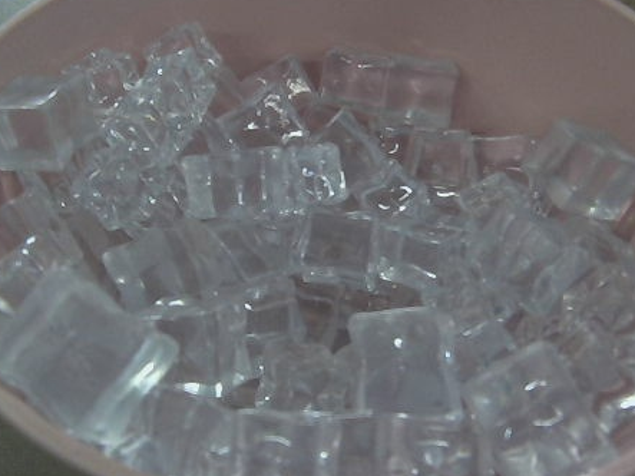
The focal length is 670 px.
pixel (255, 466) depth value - 13 centimetres
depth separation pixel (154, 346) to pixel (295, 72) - 10 centimetres
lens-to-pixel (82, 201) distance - 19 centimetres
